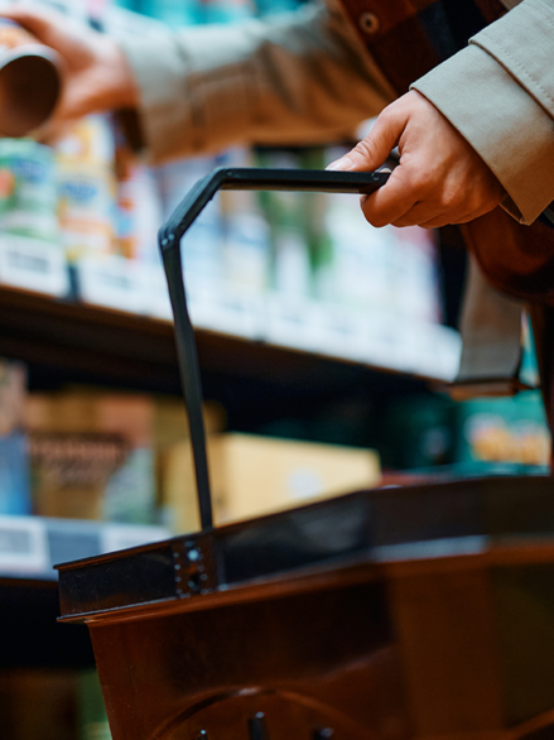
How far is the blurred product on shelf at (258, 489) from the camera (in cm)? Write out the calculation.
Opposite edges: (162, 492), (378, 453)
Actual size: about 36.9 cm
Size in pixels = sqrt((378 - 162)^2 + (492 - 453)^2) = 219 px
Focal length: about 1180 px
Depth = focal length * actual size / size in pixels = 1180 * 36.9 / 219 = 198.8 cm
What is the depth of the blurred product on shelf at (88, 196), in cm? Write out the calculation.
Opposite edges: (82, 118), (91, 253)
Actual size: about 21.2 cm
Size in pixels = sqrt((91 - 82)^2 + (253 - 118)^2) = 135 px
Depth = focal length * actual size / size in pixels = 1180 * 21.2 / 135 = 185.3 cm
